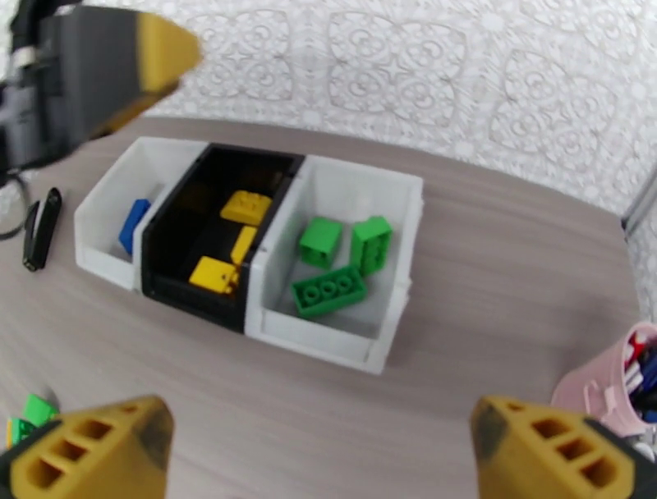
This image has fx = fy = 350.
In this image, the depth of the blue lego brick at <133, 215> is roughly 14 inches.
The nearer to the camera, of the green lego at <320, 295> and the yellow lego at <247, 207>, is the green lego.
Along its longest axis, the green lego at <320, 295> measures 3 inches.
